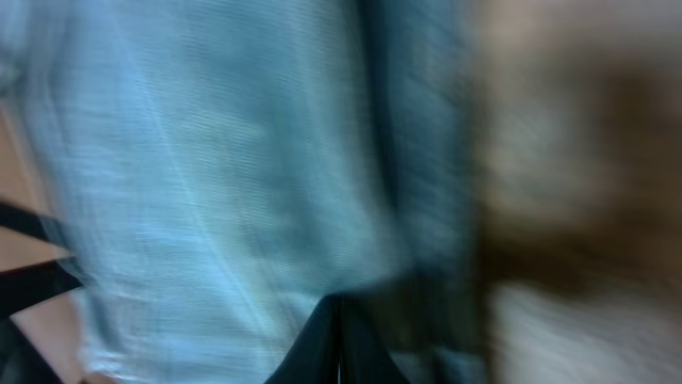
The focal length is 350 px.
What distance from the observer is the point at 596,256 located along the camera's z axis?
0.082 metres

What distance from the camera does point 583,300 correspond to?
0.277 ft

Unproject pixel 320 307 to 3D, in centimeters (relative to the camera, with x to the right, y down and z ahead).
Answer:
(-0.4, 2.9, 8.4)

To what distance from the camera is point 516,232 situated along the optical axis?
0.092 metres

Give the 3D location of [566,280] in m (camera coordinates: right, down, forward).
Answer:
(0.058, 0.022, 0.086)

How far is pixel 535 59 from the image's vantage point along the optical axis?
80mm

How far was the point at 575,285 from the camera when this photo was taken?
3.35 inches

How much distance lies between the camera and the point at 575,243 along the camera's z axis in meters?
0.084

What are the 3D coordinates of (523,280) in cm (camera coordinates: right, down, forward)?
(5.0, 2.4, 9.3)

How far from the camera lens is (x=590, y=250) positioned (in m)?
0.082

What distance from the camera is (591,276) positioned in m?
0.083

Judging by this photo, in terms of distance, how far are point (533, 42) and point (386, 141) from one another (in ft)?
0.137

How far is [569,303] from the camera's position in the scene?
0.086 m
